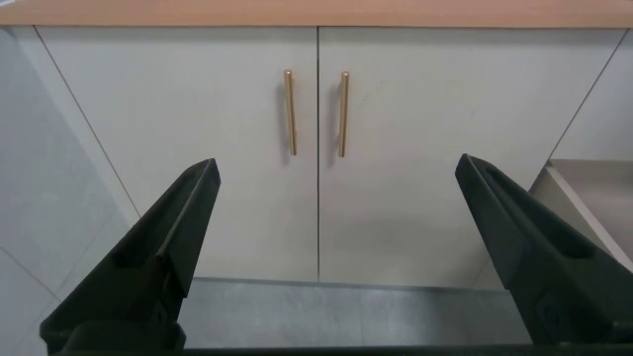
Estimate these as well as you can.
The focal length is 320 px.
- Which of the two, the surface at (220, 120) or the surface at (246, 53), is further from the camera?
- the surface at (220, 120)
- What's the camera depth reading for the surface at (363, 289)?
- about 89.0 cm
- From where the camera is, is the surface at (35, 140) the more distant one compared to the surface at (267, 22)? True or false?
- true
